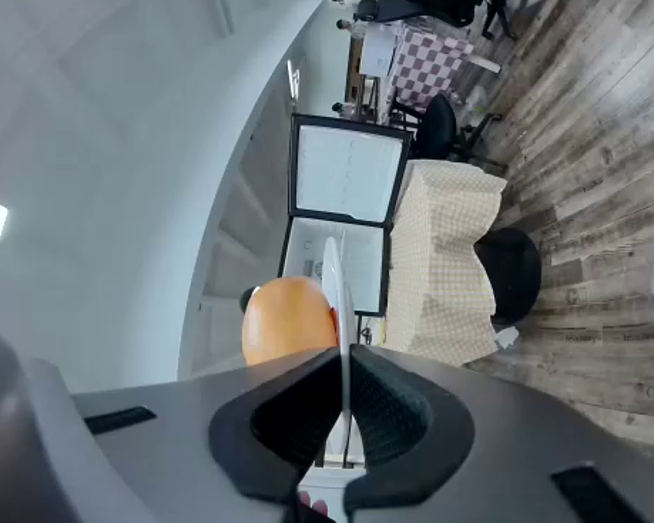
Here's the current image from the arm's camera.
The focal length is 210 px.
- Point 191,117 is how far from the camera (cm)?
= 218.0
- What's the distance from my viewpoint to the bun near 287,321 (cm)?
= 13.3
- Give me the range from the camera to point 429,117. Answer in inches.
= 50.1
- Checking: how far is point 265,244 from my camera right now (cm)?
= 497.6
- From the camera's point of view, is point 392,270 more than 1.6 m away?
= no
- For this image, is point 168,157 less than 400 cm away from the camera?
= yes
